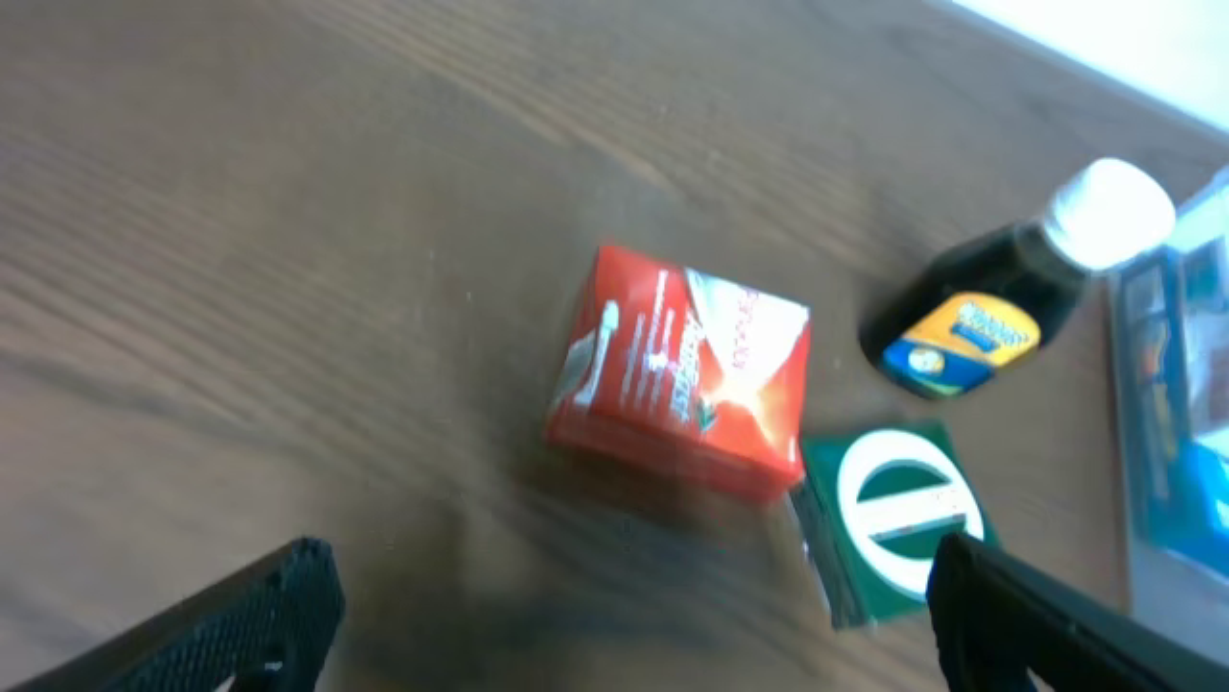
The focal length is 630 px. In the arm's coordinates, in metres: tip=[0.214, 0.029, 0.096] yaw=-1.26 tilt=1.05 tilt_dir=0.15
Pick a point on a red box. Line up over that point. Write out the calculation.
Red box: pixel (680, 393)
Going straight down, the gripper lands at: (513, 654)
Gap right in the picture ≈ 0.042 m
Gap up in the picture ≈ 0.076 m
Picture right, in the arm's axes = (cos(yaw), sin(yaw)) = (cos(-1.26), sin(-1.26)) = (0.306, -0.952)
Picture up, in the arm's axes = (-sin(yaw), cos(yaw)) = (0.952, 0.306)
Move = gap right · picture right + gap up · picture up = 0.042 · (0.306, -0.952) + 0.076 · (0.952, 0.306) = (0.085, -0.017) m
Target = tip + move = (0.214, 0.029) + (0.085, -0.017) = (0.299, 0.012) m
Distance to move = √(0.085² + (-0.017)²) = 0.087 m
Already lined up (within 0.02 m)? 0.087 ≥ 0.02, so no
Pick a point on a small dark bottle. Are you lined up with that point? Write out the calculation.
Small dark bottle: pixel (984, 308)
Going straight down, the gripper lands at: (513, 654)
Gap right in the picture ≈ 0.152 m
Gap up in the picture ≈ 0.114 m
Picture right, in the arm's axes = (cos(yaw), sin(yaw)) = (cos(-1.26), sin(-1.26)) = (0.306, -0.952)
Picture up, in the arm's axes = (-sin(yaw), cos(yaw)) = (0.952, 0.306)
Move = gap right · picture right + gap up · picture up = 0.152 · (0.306, -0.952) + 0.114 · (0.952, 0.306) = (0.155, -0.110) m
Target = tip + move = (0.214, 0.029) + (0.155, -0.110) = (0.369, -0.081) m
Distance to move = √(0.155² + (-0.110)²) = 0.190 m
Lined up (within 0.02 m)? 0.190 ≥ 0.02, so no
